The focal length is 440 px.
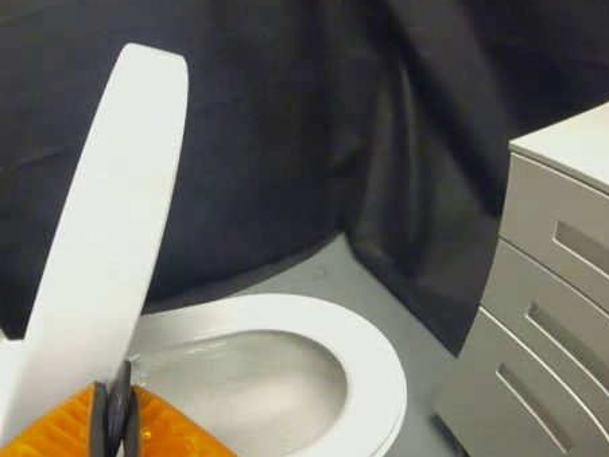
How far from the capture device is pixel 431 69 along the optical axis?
3.406 feet

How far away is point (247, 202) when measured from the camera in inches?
49.14

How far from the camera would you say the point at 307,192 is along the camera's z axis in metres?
1.37

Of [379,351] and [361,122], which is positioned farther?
[361,122]

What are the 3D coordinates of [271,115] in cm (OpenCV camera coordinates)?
(-7.9, -35.8, 120.6)

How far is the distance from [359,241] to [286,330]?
37.19 inches

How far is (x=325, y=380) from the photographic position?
1.611 ft

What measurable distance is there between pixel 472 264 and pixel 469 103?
460 millimetres

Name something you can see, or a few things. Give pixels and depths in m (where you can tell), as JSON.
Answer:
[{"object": "cabinet", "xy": [593, 310]}, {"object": "open bowl", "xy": [256, 392]}, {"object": "seat", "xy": [364, 376], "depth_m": 0.439}, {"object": "lid", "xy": [108, 223]}]

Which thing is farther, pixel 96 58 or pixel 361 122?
pixel 361 122

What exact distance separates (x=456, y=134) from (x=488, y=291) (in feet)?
2.02

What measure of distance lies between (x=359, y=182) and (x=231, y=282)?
1.756 ft

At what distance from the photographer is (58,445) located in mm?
88

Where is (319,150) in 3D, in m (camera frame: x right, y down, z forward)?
(0.056, -0.268, 1.349)

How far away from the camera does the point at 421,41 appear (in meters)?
1.03

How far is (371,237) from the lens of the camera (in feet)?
4.59

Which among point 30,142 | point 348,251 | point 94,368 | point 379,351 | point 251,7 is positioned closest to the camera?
point 94,368

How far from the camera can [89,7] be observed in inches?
33.60
